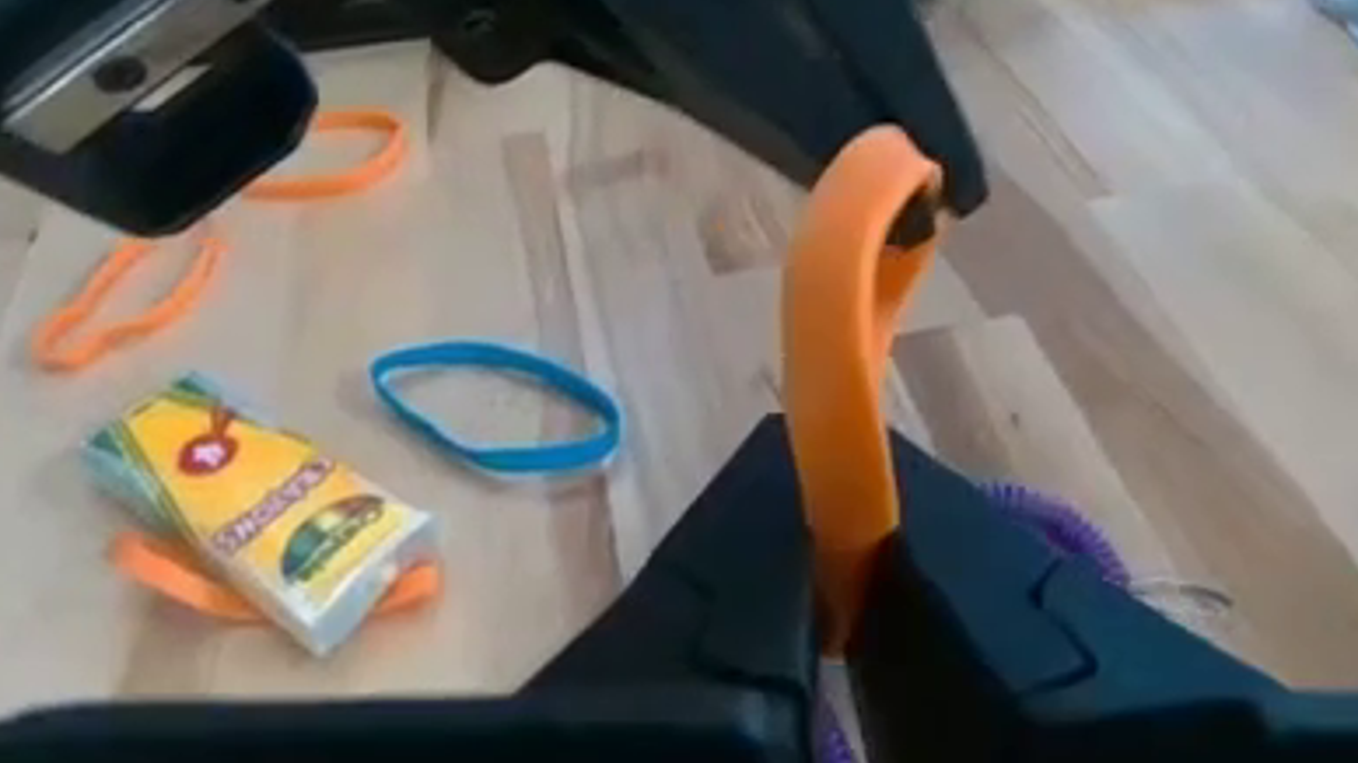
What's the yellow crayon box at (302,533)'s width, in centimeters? approx. 3.8 centimeters
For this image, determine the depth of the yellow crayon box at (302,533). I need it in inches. approx. 10.6 inches
